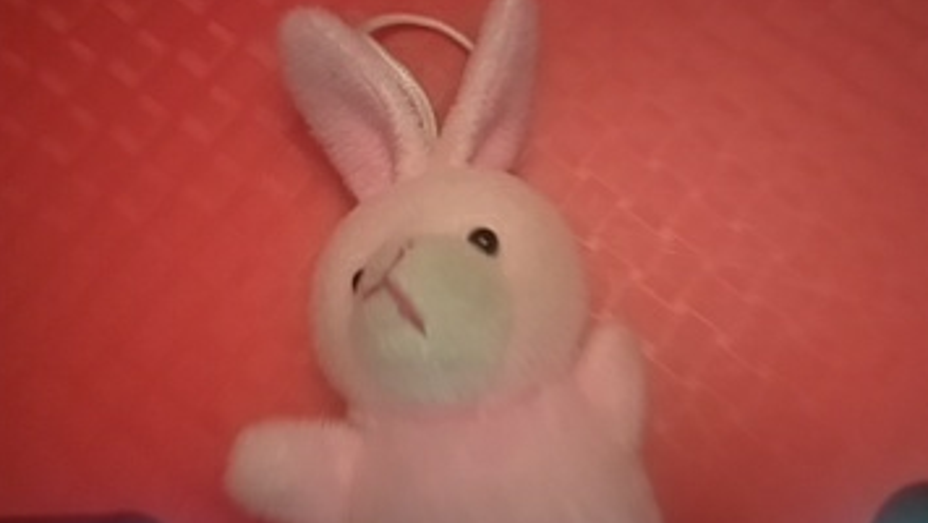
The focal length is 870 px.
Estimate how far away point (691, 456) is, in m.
0.132
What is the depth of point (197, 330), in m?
0.133
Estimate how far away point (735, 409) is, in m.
0.133
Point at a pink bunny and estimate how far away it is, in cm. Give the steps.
Pixel: (477, 495)
Opposite edges: (234, 459), (644, 394)
Size in the image = sqrt((644 - 234)^2 + (459 - 394)^2) = 415 px
Physical size: about 5.2 cm
Depth = focal length * physical size / size in the image = 870 * 5.2 / 415 = 10.9 cm
